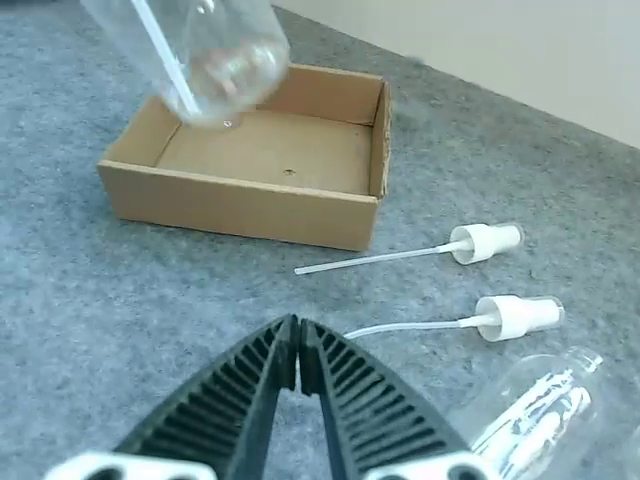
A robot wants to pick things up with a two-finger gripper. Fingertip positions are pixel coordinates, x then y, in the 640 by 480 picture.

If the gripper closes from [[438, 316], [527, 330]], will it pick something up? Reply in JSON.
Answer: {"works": false, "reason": "too_narrow"}

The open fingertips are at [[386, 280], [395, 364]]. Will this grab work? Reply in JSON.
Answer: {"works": false, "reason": "slips"}

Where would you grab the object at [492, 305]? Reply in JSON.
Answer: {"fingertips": [[470, 289], [494, 360]]}

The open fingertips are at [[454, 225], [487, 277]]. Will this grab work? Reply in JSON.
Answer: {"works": true}

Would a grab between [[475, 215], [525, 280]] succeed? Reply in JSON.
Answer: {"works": true}

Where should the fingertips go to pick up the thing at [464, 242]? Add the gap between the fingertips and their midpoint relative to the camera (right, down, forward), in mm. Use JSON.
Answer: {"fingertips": [[472, 220], [484, 285]], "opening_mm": 54, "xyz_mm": [88, 6, 272]}

